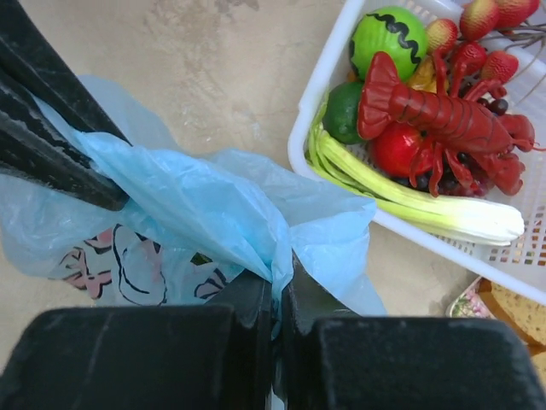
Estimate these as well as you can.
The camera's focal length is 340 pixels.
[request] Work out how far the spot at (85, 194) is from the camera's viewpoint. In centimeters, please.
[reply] 8.7
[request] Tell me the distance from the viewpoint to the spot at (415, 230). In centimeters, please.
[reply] 31.3
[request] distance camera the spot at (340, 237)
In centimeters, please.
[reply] 16.5
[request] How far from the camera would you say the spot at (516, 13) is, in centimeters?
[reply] 34.5
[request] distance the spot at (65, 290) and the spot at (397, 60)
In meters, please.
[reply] 0.398
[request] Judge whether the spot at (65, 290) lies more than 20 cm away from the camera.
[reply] yes
